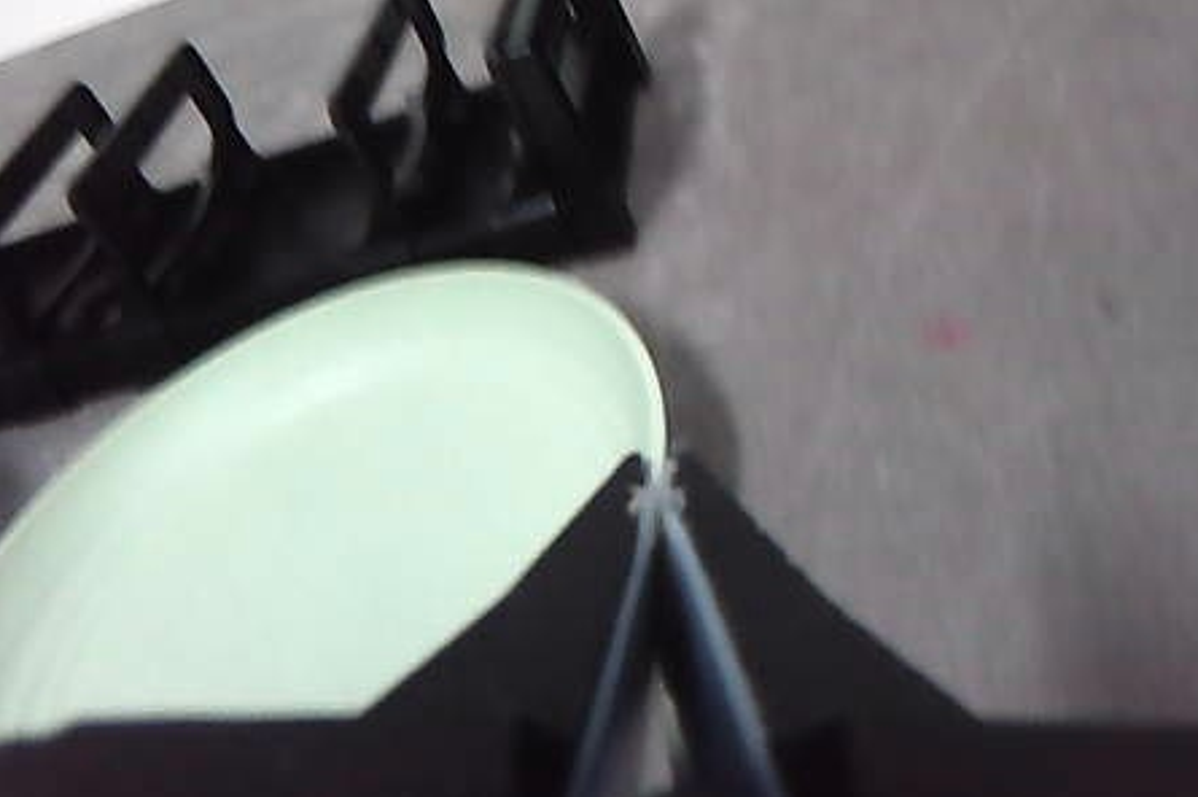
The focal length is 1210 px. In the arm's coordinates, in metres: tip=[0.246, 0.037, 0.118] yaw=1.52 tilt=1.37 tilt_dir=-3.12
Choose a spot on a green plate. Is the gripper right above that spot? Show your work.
Green plate: pixel (270, 542)
Spot straight below the gripper: below the picture
Gap right in the picture ≈ -0.150 m
Gap up in the picture ≈ 0.134 m
Picture right, in the arm's axes = (cos(yaw), sin(yaw)) = (cos(1.52), sin(1.52)) = (0.051, 0.999)
Picture up, in the arm's axes = (-sin(yaw), cos(yaw)) = (-0.999, 0.051)
Move = gap right × picture right + gap up × picture up = -0.150 × (0.051, 0.999) + 0.134 × (-0.999, 0.051) = (-0.142, -0.143) m
Target = tip + move = (0.246, 0.037) + (-0.142, -0.143) = (0.104, -0.106) m
Length of the move = √((-0.142)² + (-0.143)²) = 0.202 m
Lined up (within 0.02 m)? 0.202 ≥ 0.02, so no
